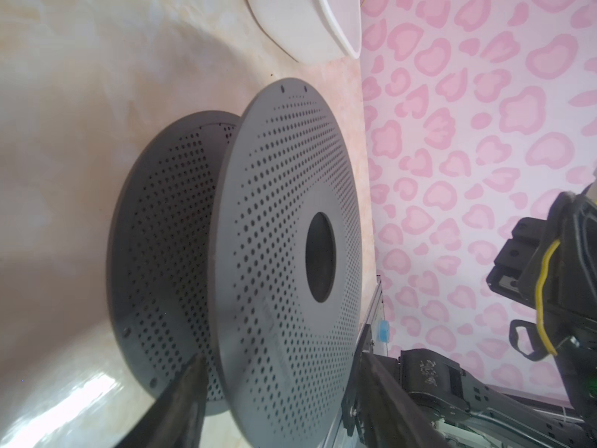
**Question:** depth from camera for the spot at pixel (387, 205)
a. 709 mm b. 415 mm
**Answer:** a.

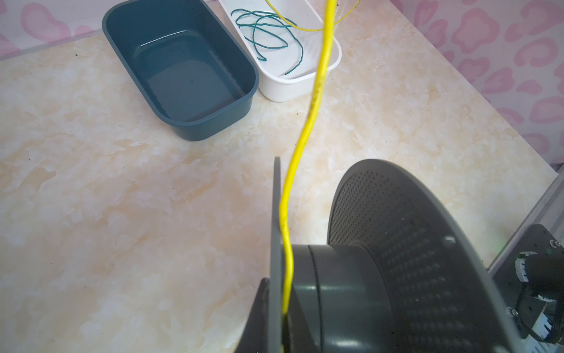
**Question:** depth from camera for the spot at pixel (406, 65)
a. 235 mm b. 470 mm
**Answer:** b.

